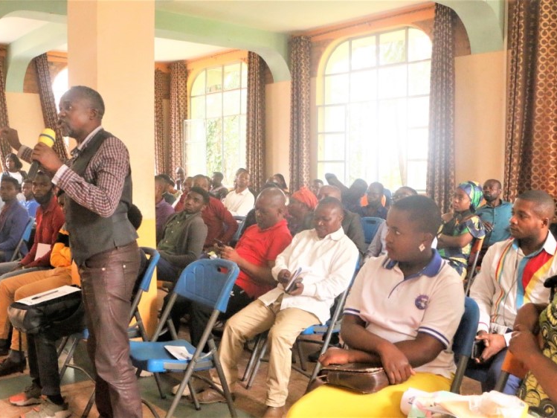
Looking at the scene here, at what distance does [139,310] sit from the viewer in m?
3.63

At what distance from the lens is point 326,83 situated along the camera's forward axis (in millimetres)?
9456

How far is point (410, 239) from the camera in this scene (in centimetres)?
205

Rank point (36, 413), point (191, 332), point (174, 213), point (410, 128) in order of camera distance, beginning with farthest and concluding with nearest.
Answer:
point (410, 128) > point (174, 213) > point (191, 332) > point (36, 413)

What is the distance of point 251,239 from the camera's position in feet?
12.5

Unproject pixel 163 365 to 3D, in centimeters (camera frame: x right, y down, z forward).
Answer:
(-55, 74, 263)

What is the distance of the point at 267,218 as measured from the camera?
3.77 m

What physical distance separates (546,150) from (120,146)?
17.5 feet

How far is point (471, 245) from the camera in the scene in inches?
180

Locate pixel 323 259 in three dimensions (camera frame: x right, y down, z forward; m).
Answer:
(0.26, 0.30, 3.32)

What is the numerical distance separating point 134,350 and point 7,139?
1178 mm

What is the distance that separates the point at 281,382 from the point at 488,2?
5.22 metres

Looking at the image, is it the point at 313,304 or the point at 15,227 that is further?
the point at 15,227

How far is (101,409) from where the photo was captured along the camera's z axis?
2.69m

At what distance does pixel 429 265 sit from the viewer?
2.06 meters

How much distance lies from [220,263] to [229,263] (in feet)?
0.30

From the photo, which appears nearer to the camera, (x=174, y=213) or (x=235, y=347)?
(x=235, y=347)

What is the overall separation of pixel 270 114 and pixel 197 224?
6.03 meters

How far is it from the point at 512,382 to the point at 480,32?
564 cm

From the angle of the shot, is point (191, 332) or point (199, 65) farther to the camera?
point (199, 65)

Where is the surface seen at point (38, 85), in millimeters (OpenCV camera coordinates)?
(-4674, -2411, 10711)

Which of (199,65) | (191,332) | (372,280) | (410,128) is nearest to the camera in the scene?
(372,280)

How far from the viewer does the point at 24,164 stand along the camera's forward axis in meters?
9.48
